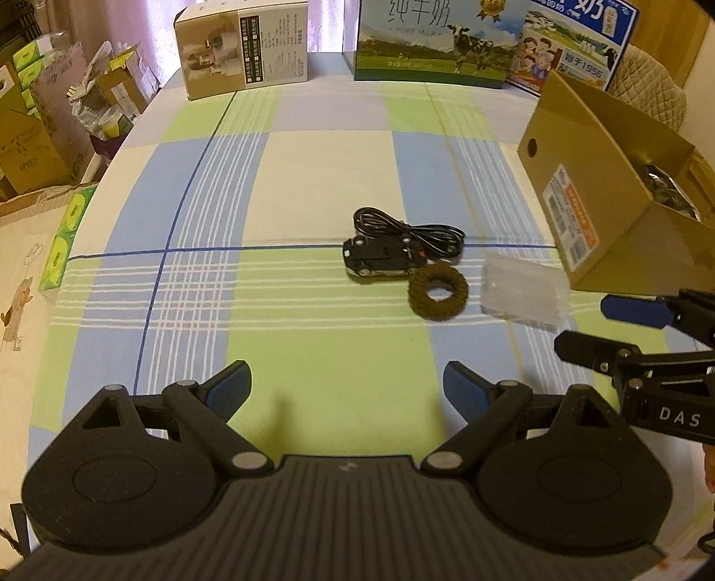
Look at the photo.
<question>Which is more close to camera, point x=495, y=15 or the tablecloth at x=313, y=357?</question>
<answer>the tablecloth at x=313, y=357</answer>
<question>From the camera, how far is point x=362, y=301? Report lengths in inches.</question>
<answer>The depth is 10.1 inches.</answer>
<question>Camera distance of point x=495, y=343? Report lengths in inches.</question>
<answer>Close to 9.5 inches.</answer>
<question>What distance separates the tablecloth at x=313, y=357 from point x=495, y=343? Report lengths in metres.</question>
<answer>Best guess: 0.140 metres.</answer>
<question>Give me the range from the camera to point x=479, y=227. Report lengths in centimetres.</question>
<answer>I'd say 30.2 centimetres.</answer>
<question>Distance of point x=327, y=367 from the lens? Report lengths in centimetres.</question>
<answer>Looks like 22.6 centimetres.</answer>
